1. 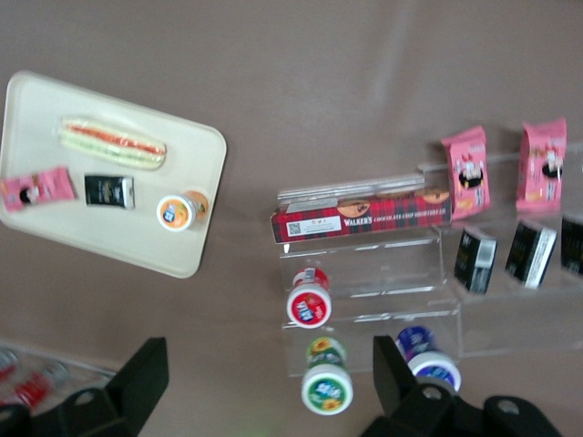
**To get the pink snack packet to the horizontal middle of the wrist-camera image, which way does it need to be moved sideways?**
left

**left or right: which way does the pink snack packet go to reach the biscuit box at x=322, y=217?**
left

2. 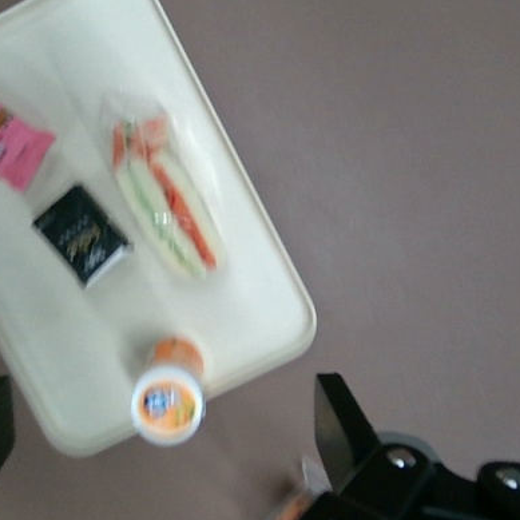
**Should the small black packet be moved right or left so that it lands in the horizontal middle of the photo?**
right

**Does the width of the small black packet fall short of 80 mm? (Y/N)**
Y.

